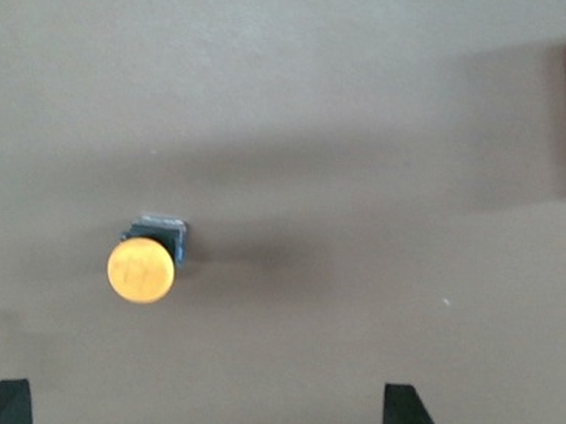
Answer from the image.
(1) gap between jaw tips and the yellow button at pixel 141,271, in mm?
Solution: 198 mm
